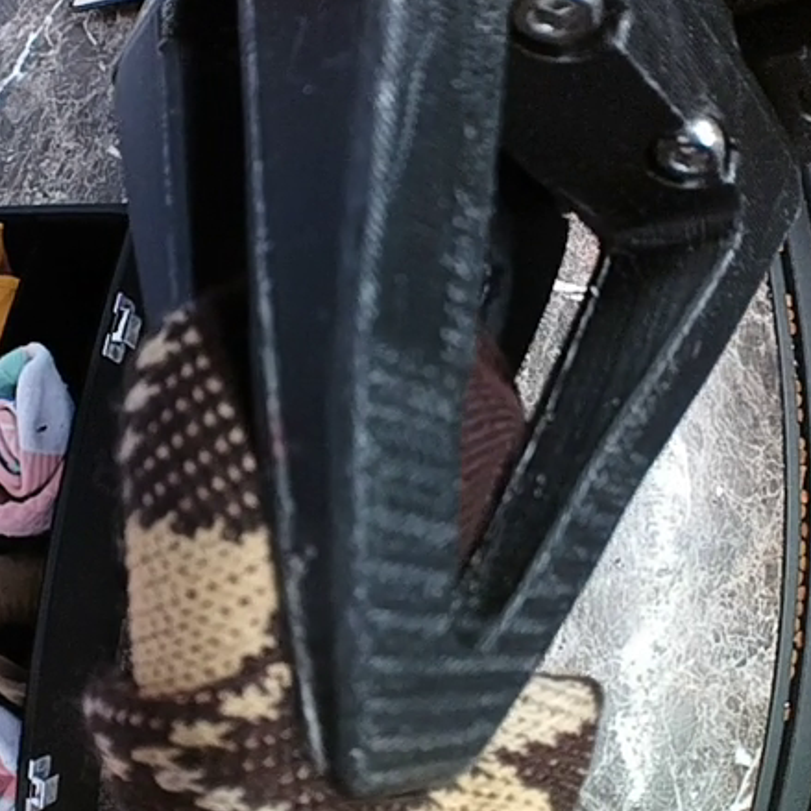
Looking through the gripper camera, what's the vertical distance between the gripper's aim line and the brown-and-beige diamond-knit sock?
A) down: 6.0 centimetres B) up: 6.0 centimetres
B) up: 6.0 centimetres
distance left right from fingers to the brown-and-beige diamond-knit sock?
Left: 1.4 centimetres.
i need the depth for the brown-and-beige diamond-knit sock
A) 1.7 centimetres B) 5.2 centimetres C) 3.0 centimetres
B) 5.2 centimetres
